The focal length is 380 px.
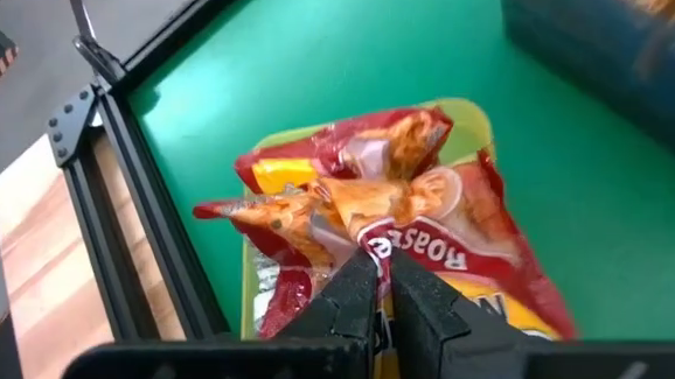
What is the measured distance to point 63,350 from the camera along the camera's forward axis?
0.302 m

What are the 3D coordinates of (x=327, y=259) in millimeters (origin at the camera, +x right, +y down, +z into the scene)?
(-4, 25, 137)

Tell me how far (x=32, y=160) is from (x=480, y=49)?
1.389 ft

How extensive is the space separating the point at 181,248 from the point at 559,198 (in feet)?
0.826

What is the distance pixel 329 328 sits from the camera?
0.061 metres

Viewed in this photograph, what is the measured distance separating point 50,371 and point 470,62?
398mm

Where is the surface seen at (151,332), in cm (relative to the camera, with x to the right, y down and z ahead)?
(-13.5, 10.4, 27.3)

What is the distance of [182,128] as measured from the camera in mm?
326

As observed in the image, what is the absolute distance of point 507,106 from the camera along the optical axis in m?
0.234

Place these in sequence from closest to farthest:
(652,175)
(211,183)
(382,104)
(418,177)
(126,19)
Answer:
1. (418,177)
2. (652,175)
3. (382,104)
4. (211,183)
5. (126,19)

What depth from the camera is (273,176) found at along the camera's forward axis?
0.611 ft

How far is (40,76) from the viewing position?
6.275ft

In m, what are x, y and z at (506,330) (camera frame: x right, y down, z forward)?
(0.027, 0.023, 0.060)

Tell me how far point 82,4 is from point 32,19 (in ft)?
1.197

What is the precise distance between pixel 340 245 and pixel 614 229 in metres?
0.160

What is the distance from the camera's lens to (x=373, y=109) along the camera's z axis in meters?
0.267

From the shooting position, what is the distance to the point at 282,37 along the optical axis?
0.315 m

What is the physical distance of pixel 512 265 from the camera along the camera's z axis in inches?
4.98

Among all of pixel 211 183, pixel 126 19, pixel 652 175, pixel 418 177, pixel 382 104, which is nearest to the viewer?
pixel 418 177

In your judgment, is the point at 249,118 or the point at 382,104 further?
the point at 249,118

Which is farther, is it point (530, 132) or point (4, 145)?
point (4, 145)

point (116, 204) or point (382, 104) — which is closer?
point (382, 104)

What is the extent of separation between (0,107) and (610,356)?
2623 mm
